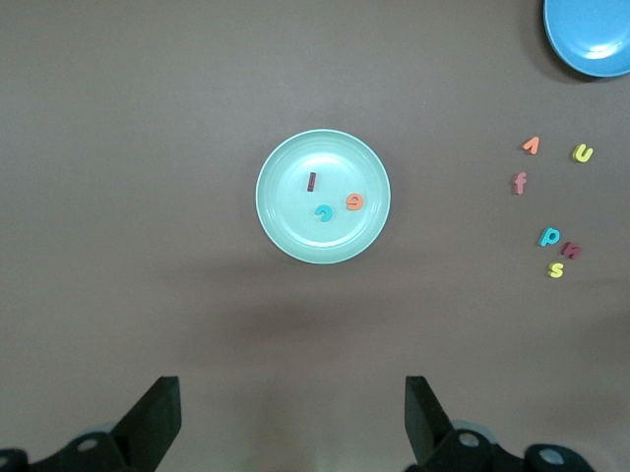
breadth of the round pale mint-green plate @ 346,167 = 19.7 centimeters
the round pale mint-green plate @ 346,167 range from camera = 57.1 centimeters
